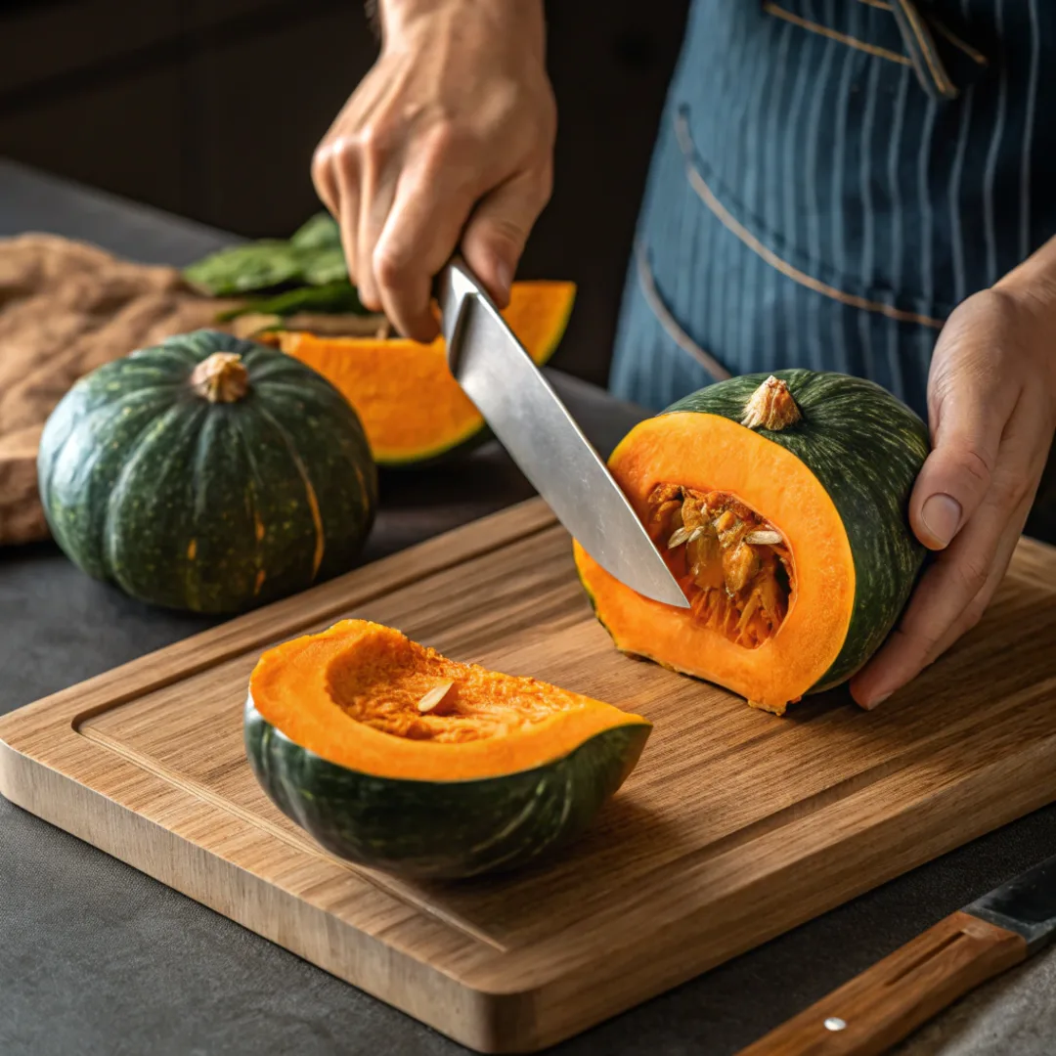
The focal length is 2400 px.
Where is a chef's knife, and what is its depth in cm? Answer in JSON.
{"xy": [545, 437], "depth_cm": 106.0}
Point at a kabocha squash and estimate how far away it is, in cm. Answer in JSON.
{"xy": [429, 753], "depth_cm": 83.7}
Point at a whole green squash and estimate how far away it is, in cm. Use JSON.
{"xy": [206, 475], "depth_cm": 106.2}
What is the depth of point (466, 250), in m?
1.151
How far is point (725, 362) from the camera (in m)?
1.344
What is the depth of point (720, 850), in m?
0.899
